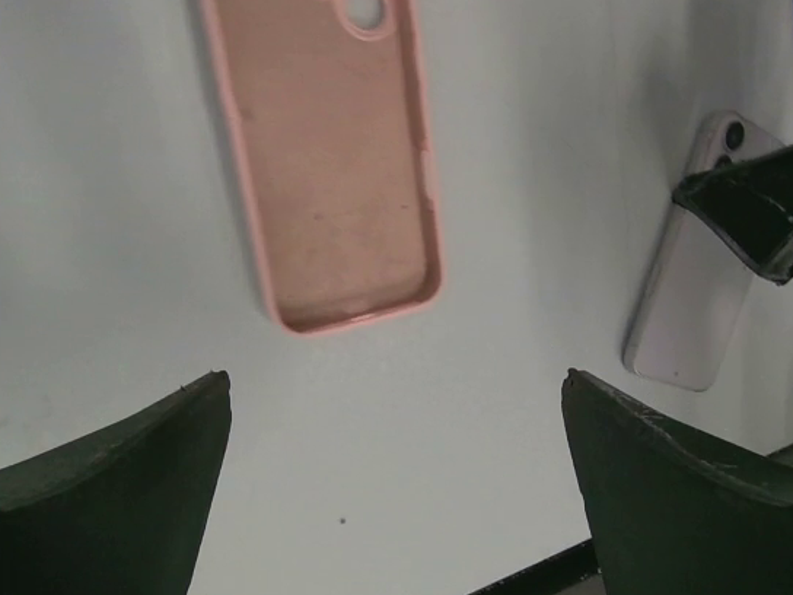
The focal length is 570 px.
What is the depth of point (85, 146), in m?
0.185
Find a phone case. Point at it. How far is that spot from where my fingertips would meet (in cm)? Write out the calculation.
Where the fingertips would meet: pixel (393, 375), depth: about 14.9 cm
Phone case: pixel (321, 91), depth: about 21.2 cm
Forward = object depth - fingertip depth = 21.2 - 14.9 = 6.3 cm
Right of the fingertips: about -2.8 cm
Down from the fingertips: about -9.9 cm
Distance = sqrt(forward^2 + right^2 + down^2) = sqrt(6.3^2 + (-2.8)^2 + (-9.9)^2) = 12.1 cm
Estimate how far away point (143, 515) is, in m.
0.097
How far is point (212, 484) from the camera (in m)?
0.131
